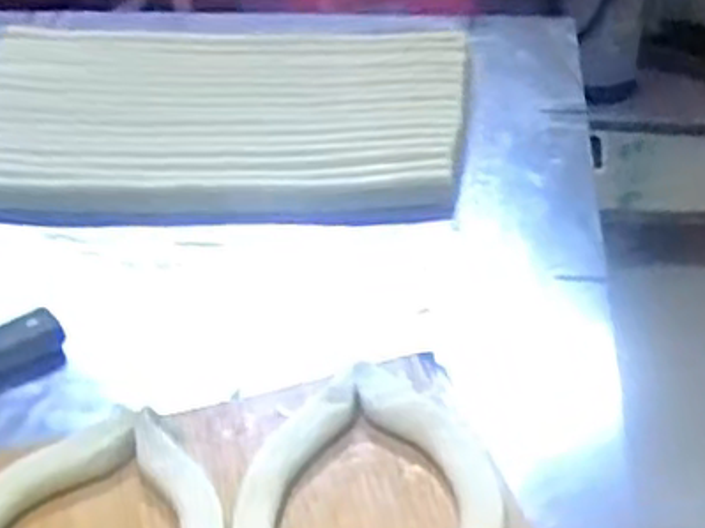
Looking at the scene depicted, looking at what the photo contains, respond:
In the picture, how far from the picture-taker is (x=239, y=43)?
3.542 feet

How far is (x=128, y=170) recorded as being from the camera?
2.915 feet

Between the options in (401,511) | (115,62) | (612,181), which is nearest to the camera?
(401,511)

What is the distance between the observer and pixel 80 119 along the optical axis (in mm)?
949

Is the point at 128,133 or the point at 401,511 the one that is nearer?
the point at 401,511

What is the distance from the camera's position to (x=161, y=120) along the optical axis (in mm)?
940

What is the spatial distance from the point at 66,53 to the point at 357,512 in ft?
2.001

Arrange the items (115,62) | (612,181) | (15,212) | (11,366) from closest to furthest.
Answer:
1. (11,366)
2. (15,212)
3. (115,62)
4. (612,181)

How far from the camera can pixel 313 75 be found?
3.265 feet

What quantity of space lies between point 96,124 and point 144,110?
0.040 metres

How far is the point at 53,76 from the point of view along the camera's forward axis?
3.365 ft

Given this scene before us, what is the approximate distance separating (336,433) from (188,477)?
91 millimetres

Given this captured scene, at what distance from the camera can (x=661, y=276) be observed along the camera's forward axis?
2169 mm

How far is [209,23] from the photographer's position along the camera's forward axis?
1137 millimetres

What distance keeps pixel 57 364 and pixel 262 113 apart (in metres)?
0.295

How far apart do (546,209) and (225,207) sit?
23.9 cm

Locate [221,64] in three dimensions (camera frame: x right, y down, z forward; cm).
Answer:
(-11.7, -17.9, 105.0)

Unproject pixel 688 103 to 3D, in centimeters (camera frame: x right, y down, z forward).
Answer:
(72.8, -35.0, 243.5)

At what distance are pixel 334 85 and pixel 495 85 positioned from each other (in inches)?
5.41

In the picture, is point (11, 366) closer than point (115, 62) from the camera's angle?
Yes

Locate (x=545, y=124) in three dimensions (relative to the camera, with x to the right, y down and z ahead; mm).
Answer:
(160, -116, 942)

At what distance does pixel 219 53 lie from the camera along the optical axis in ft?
3.515

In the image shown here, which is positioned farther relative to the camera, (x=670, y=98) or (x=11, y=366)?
(x=670, y=98)
